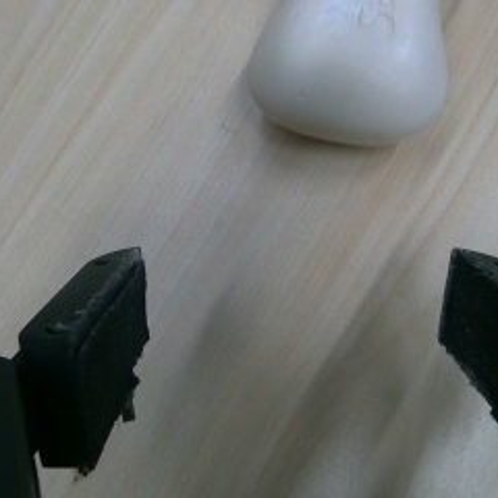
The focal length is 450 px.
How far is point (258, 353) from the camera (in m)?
0.13
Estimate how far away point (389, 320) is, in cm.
12.4
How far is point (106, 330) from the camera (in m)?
0.08
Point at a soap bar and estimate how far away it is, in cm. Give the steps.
Position in the image: (349, 69)
Endpoints: (250, 73), (447, 73)
Apparent size = 447 - 250 = 197 px
True size ~ 5.0 cm
Distance = focal length * true size / apparent size = 450 * 5.0 / 197 = 11.4 cm
